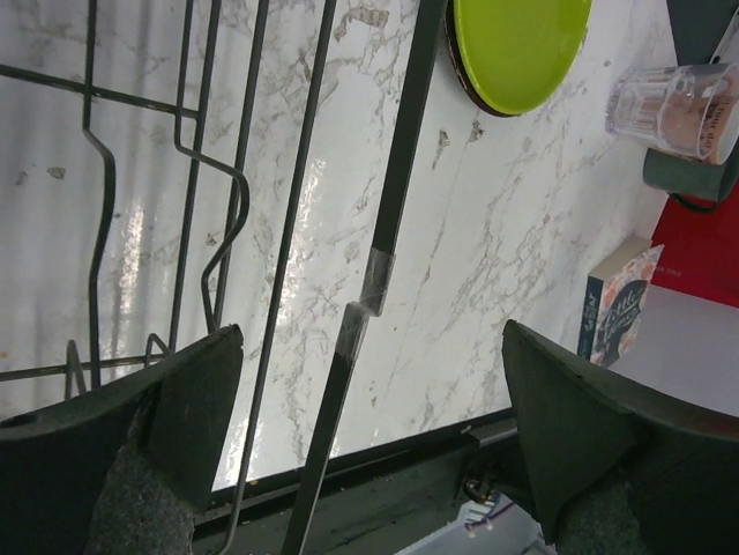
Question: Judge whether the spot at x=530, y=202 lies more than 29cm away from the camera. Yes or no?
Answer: Yes.

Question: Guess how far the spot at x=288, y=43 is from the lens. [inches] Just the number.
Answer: 8.6

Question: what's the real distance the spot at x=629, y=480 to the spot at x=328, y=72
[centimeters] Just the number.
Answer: 22.8

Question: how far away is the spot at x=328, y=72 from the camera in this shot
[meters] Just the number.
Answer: 0.239

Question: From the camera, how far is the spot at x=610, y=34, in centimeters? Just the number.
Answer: 41.2

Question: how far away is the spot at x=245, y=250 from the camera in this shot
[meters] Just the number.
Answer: 0.243

